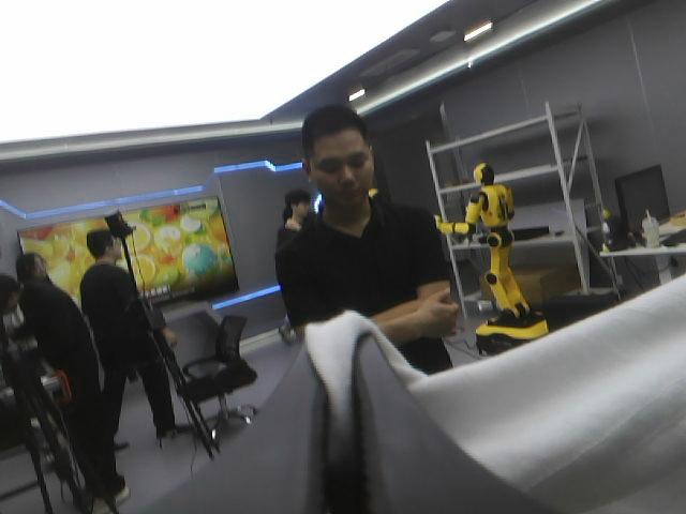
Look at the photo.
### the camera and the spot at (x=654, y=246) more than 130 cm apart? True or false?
True

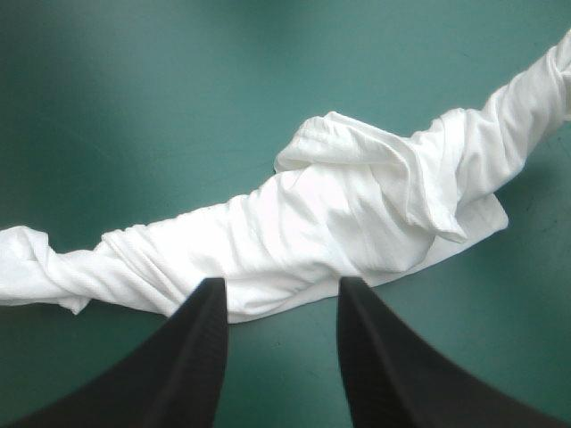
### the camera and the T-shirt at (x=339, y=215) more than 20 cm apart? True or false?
True

